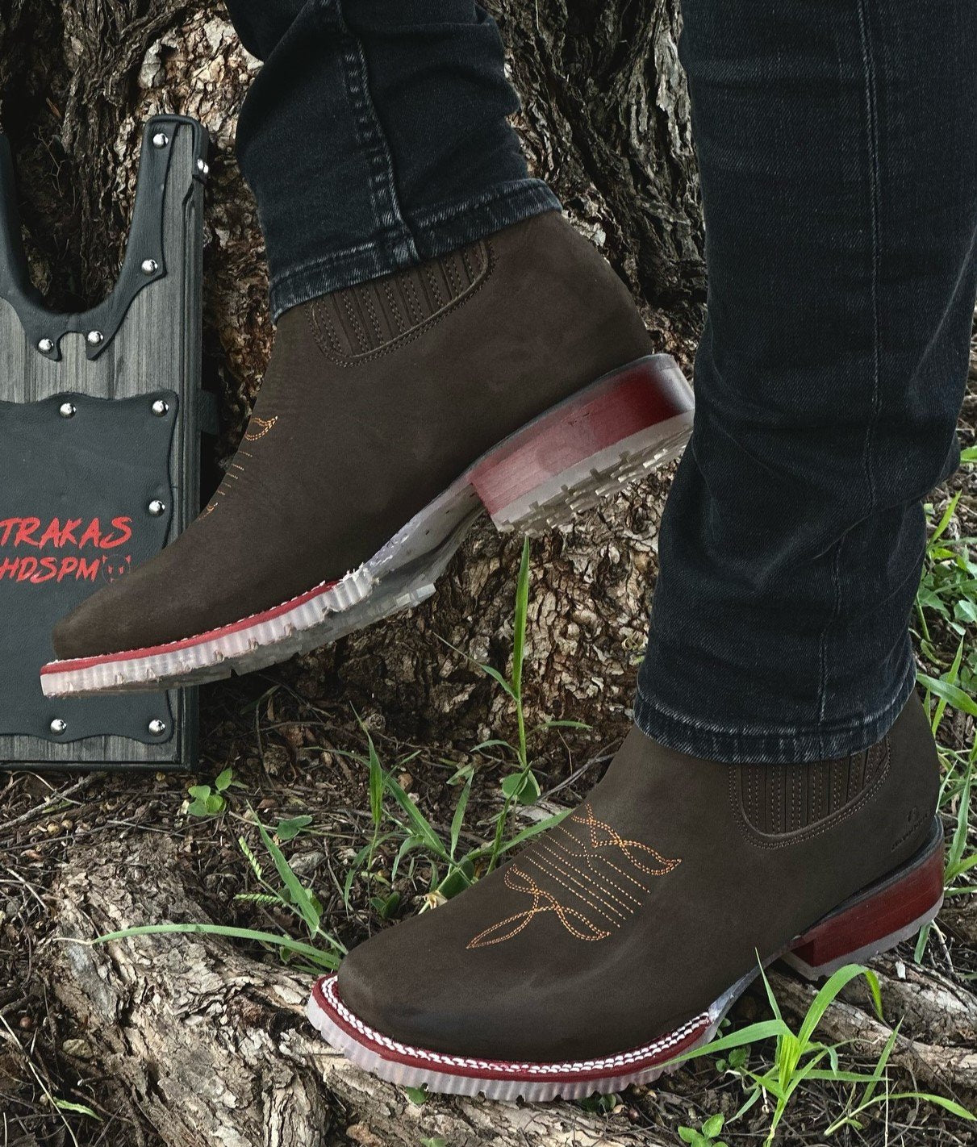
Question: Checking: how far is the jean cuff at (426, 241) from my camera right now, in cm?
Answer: 67 centimetres

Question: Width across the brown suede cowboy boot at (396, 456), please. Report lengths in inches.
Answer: 5 inches

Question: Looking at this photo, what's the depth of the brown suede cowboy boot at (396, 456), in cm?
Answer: 69 centimetres

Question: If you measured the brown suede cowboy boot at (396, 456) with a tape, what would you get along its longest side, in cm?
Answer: 30 centimetres

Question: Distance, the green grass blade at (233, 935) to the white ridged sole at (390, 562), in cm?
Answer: 17 centimetres

